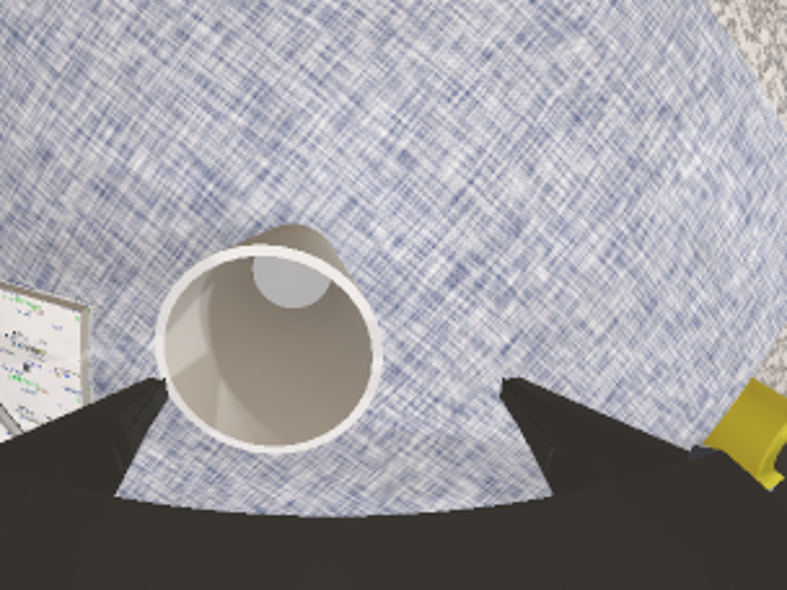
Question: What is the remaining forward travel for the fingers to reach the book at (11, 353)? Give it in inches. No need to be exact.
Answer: 4

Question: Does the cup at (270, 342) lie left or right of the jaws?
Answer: left

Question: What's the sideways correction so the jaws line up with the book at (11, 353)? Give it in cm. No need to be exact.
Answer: left 19

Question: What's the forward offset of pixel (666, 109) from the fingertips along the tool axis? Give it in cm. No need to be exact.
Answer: 13

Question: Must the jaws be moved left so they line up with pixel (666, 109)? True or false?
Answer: False.

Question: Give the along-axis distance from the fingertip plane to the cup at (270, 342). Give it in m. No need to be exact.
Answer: 0.08

